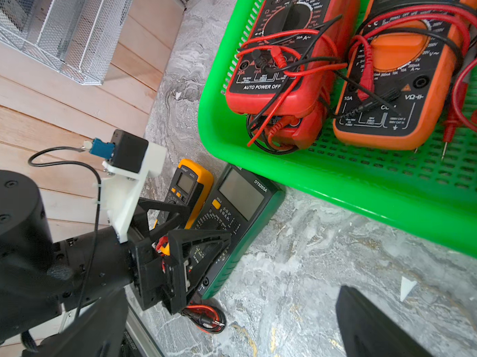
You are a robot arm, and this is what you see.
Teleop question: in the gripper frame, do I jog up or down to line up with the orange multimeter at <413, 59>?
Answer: To aim directly at the orange multimeter at <413, 59>, the end effector must shift, in its own frame, up.
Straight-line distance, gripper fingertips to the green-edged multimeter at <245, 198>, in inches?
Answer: Estimated at 7.5 inches.
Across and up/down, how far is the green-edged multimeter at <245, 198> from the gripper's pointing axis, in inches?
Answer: The gripper should go 0.5 inches right and 2.6 inches down.
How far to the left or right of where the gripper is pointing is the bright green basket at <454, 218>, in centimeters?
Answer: Estimate: 10.6 centimeters right.
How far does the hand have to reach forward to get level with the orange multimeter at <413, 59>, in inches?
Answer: 5.5 inches forward.
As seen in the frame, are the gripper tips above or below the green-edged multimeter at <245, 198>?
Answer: In the frame, the gripper tips are below the green-edged multimeter at <245, 198>.
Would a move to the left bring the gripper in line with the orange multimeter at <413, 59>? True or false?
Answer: False
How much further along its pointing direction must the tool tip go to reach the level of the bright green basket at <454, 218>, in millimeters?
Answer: I'd say 28 millimeters.
